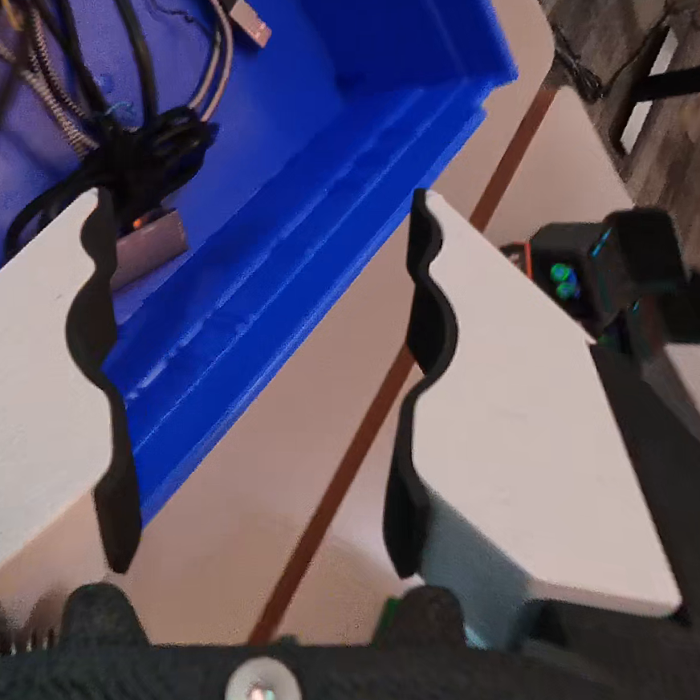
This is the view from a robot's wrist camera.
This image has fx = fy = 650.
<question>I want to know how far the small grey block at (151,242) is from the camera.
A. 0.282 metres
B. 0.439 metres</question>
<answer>A.</answer>
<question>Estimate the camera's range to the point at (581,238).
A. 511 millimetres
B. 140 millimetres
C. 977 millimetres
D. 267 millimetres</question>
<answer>A.</answer>
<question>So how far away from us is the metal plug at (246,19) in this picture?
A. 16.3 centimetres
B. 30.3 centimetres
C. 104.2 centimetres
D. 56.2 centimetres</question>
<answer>B.</answer>
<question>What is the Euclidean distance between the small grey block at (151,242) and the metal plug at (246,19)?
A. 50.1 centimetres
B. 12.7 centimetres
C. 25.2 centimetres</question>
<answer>B.</answer>
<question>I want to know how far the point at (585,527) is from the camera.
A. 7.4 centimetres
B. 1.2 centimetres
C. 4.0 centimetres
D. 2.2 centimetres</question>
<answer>A.</answer>
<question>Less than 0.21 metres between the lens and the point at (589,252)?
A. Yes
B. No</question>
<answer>B.</answer>
